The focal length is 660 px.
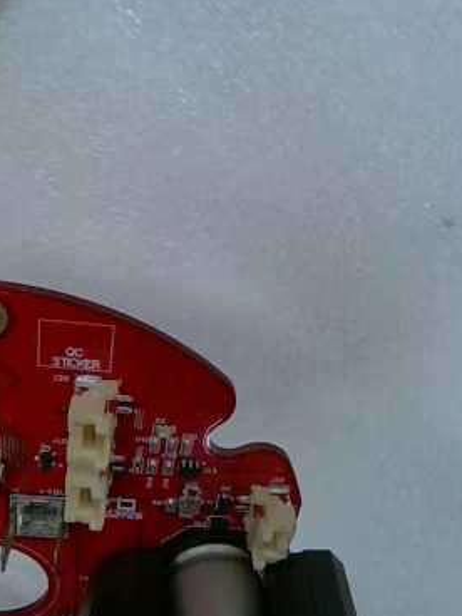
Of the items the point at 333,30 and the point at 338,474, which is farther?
the point at 338,474

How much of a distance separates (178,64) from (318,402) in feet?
0.271

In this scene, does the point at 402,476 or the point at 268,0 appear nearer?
the point at 268,0

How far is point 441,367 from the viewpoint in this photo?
0.155 meters

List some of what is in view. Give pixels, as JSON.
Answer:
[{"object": "held circuit board", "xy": [37, 479]}, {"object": "silver cylinder", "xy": [213, 615]}]

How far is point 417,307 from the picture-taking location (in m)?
0.148

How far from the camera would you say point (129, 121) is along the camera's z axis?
125 millimetres

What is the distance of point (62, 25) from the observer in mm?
116

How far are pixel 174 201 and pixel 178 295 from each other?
0.83 inches

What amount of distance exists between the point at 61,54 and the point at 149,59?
16 mm

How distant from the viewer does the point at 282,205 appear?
135 mm

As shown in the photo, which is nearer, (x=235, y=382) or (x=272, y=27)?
(x=272, y=27)

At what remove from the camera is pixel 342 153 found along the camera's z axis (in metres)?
0.131

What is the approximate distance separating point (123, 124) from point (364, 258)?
0.189 ft

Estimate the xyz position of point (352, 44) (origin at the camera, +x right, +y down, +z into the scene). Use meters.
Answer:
(0.023, -0.050, 0.122)

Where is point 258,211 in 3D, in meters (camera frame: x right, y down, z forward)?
(0.006, -0.020, 0.135)

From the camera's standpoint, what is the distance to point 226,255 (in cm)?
13.9

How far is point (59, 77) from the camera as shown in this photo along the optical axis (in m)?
0.120
